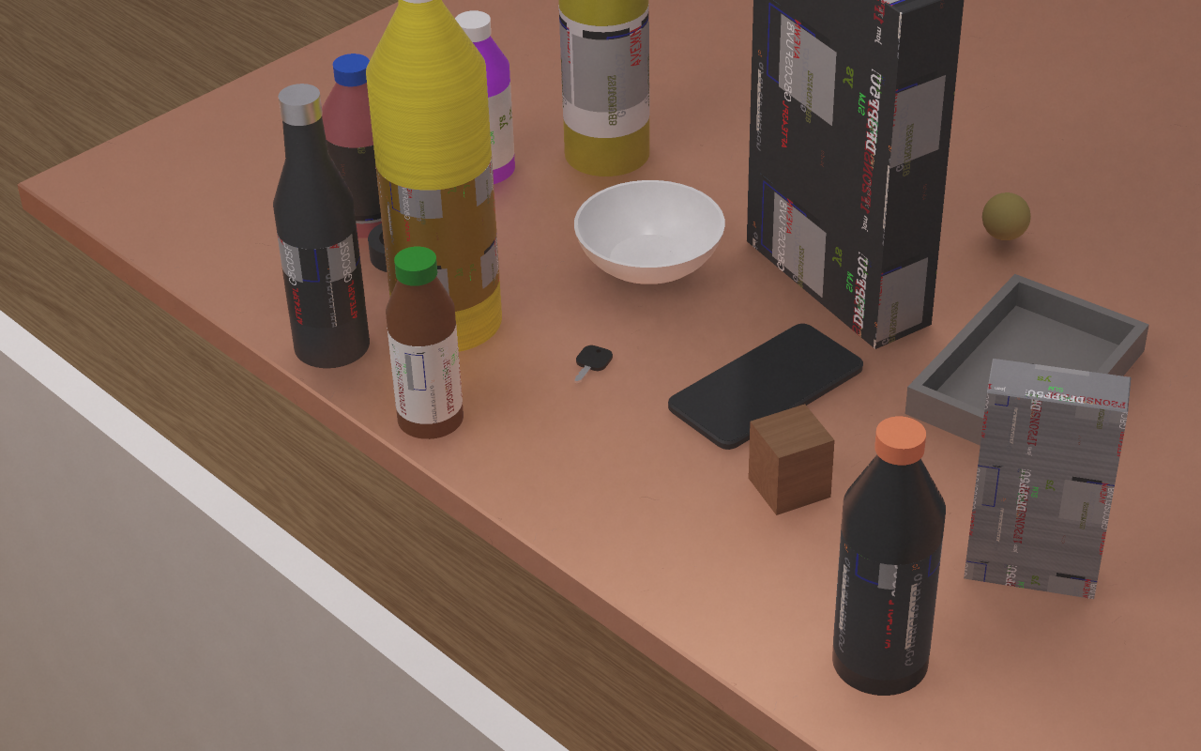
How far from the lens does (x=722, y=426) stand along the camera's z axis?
5.134ft

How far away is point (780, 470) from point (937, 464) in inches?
5.42

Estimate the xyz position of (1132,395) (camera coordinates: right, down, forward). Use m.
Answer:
(0.405, 0.015, 1.595)

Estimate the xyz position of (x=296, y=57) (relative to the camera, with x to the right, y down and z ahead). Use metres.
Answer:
(-0.291, -0.304, 2.006)

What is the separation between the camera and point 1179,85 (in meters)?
1.933

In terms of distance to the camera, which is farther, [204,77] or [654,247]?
[204,77]

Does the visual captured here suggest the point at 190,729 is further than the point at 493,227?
No

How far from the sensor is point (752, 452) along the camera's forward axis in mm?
1509

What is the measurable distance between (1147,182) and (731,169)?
14.13 inches

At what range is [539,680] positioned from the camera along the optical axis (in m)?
2.464

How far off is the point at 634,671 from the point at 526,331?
0.892 meters

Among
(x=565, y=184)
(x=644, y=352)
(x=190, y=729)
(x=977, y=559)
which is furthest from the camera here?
(x=565, y=184)

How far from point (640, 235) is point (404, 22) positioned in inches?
13.55

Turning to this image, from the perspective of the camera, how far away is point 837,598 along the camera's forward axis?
1352mm

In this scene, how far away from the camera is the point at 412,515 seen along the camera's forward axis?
8.812ft

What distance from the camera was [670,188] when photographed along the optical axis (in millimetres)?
1759

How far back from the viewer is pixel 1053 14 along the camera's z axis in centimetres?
203.8

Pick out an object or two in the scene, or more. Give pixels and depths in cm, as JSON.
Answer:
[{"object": "box", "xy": [1045, 477], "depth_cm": 137.3}]
